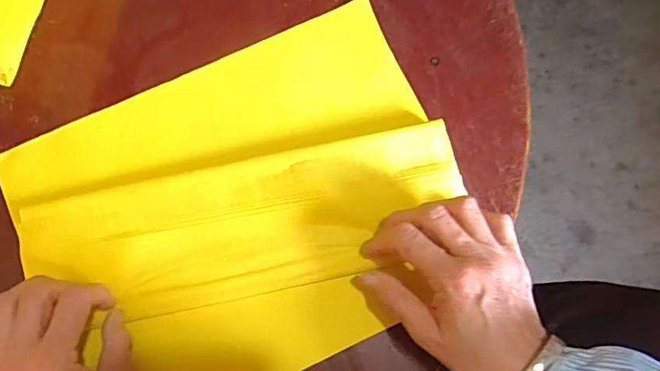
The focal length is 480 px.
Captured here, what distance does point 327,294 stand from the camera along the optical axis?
37.8 cm

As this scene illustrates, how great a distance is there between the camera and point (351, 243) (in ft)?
1.265

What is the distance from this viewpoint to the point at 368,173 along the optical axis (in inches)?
15.52

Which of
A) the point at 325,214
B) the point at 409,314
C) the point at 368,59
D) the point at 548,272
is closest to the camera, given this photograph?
the point at 409,314

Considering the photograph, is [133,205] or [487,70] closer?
[133,205]

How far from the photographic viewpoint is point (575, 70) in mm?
1055

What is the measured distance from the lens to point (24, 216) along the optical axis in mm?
360

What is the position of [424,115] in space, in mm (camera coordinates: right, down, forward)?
(78, -58, 426)

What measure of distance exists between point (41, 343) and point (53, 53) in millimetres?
263

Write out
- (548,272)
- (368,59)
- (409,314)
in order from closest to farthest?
1. (409,314)
2. (368,59)
3. (548,272)

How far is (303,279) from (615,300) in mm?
279

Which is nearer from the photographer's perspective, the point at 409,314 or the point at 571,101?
the point at 409,314

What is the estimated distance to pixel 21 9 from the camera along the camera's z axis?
1.263 ft

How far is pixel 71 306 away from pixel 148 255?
7.1 centimetres

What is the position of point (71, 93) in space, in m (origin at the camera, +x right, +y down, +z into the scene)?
(-0.232, -0.082, 0.407)

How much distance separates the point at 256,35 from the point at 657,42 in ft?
3.363

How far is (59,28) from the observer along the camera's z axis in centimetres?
41.5

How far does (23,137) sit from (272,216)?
0.232 metres

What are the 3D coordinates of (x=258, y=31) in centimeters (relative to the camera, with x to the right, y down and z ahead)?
(-6.6, -14.0, 43.8)

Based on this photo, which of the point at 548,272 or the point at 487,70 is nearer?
the point at 487,70

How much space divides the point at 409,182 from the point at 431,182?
0.017 metres

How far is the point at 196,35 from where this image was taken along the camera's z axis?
43.2 centimetres

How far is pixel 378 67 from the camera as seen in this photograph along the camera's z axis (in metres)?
0.432
